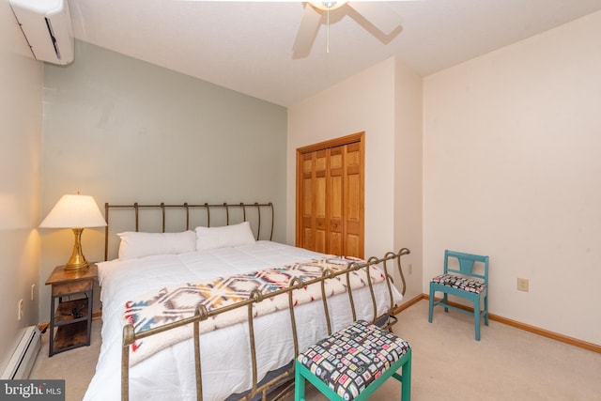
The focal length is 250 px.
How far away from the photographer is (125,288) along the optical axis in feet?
5.40

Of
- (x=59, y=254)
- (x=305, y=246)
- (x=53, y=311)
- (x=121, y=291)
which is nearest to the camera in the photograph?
(x=121, y=291)

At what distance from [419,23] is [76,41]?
3.33 meters

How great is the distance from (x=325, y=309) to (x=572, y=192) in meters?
2.50

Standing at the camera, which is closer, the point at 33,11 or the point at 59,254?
the point at 33,11

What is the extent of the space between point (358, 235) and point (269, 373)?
204 centimetres

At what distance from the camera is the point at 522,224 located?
247cm

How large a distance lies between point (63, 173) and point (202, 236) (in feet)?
4.73

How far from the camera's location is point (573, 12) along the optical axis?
6.88ft

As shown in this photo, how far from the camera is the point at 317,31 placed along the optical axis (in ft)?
7.59

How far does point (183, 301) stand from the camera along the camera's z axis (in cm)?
130

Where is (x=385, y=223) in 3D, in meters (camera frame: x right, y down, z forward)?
(0.97, 0.26, 2.81)

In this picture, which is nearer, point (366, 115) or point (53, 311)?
point (53, 311)

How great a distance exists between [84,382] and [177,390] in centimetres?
125

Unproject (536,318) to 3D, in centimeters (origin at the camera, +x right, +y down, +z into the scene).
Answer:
(229, 115, 238)

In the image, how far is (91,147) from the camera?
2.54 meters

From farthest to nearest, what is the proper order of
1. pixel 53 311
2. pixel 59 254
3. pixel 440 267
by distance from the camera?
pixel 440 267 > pixel 59 254 > pixel 53 311

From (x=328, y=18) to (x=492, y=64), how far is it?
191cm

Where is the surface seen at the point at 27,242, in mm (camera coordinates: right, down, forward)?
(-2244, 348, 2018)

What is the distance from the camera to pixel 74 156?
8.07 feet

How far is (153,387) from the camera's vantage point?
3.19 ft

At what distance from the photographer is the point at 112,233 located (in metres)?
2.66

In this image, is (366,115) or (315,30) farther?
(366,115)
